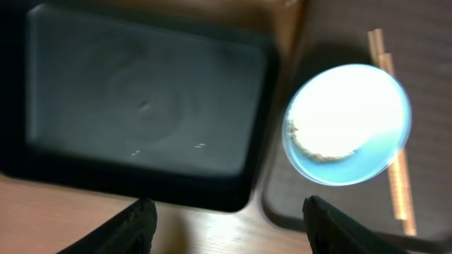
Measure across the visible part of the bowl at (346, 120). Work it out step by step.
Actual size: about 11.8 cm
Edges: (328, 70), (364, 179)
Size in the image = sqrt((364 - 328)^2 + (179 - 70)^2) = 115 px
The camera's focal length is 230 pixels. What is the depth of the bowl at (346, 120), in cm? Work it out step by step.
Depth = focal length * actual size / size in the image = 230 * 11.8 / 115 = 23.6 cm
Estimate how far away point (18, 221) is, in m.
0.286
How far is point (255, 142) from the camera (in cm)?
26.5
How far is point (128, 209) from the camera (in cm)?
7.9
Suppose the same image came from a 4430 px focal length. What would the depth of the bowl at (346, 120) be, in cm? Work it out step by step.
Depth = focal length * actual size / size in the image = 4430 * 11.8 / 115 = 454.6 cm
